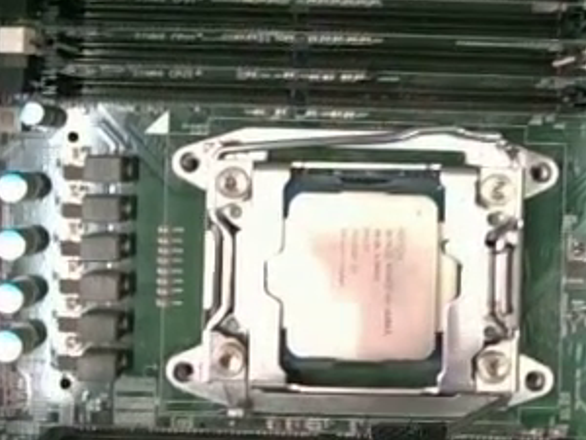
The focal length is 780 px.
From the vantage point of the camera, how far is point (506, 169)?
0.656 ft

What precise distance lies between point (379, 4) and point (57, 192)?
0.328ft

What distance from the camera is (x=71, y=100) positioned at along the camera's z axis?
212mm

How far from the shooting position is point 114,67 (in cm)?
21.0

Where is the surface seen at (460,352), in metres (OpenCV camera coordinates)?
(0.043, 0.034, 0.201)

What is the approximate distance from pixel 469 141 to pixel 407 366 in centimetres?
6.2

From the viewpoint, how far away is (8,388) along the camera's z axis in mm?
219

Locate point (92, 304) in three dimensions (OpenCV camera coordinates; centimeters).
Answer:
(-5.3, 2.2, 21.4)

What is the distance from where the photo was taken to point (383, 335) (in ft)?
0.662

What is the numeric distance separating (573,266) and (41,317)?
143 millimetres

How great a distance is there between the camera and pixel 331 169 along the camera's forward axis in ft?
0.667

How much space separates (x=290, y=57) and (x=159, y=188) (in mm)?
50

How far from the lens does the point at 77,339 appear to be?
21.6 centimetres

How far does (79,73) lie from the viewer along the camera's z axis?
0.209 metres

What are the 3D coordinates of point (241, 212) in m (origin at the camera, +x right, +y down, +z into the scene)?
(-0.013, -0.002, 0.207)

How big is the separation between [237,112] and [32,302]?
74 mm

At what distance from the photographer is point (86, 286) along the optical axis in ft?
0.685

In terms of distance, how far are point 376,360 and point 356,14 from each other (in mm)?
91
